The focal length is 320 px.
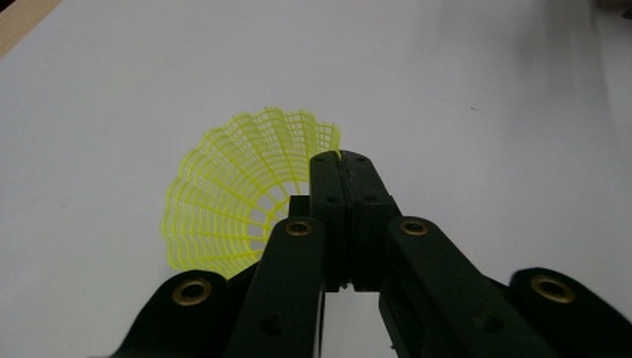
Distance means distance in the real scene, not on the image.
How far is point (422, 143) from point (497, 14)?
6.20 inches

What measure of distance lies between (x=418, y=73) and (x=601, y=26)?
16.2 centimetres

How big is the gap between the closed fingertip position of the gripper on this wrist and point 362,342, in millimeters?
90

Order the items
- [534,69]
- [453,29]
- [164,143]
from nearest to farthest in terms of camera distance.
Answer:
[164,143] → [534,69] → [453,29]

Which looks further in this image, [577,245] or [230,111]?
[230,111]

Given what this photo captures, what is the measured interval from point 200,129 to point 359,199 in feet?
0.56

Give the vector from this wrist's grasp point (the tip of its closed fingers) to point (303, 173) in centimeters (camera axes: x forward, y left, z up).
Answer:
(7.7, 1.7, 0.5)

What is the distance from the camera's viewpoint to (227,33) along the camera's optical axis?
0.27 meters

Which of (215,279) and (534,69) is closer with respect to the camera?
(215,279)

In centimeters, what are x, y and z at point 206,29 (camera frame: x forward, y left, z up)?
(27.7, 9.4, 12.9)

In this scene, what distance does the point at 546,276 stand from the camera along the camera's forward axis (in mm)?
61

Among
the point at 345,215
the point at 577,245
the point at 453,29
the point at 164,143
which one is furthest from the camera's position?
the point at 453,29

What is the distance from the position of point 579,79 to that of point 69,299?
35.7cm

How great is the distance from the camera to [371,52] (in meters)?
0.26

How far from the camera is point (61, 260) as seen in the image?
0.594 ft

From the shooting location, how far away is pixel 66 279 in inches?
6.92

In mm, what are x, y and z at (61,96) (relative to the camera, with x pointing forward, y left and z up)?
(244, 193, 63)

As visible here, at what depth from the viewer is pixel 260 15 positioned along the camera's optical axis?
284 millimetres

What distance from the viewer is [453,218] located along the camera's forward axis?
18.6 cm

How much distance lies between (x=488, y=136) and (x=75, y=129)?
11.23 inches

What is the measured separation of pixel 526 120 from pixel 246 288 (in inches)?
8.93

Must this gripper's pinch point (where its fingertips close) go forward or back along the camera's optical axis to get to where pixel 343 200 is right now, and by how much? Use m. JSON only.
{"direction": "back", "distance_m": 0.022}

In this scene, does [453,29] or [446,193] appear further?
[453,29]

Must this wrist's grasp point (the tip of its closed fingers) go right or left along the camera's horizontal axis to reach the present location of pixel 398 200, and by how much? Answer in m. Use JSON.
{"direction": "right", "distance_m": 0.039}

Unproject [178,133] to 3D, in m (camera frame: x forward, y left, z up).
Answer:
(0.223, 0.095, 0.032)

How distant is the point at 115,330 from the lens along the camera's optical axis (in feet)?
0.53

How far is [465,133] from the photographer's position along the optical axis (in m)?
0.21
